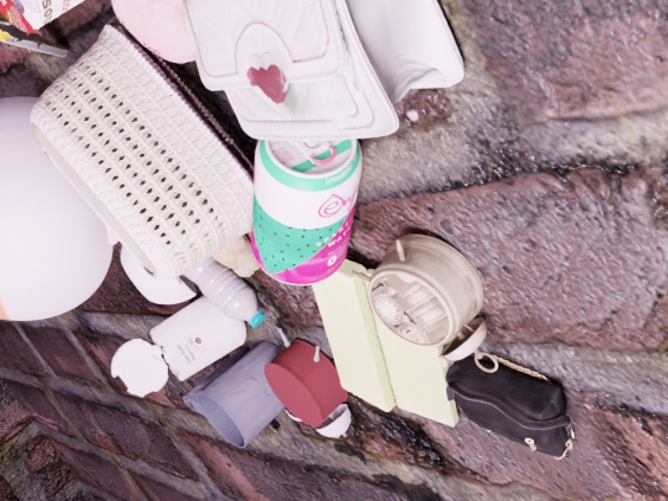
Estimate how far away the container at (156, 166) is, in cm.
105.4
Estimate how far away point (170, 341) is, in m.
1.284
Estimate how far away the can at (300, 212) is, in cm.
93.1
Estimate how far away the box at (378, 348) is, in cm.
103.5
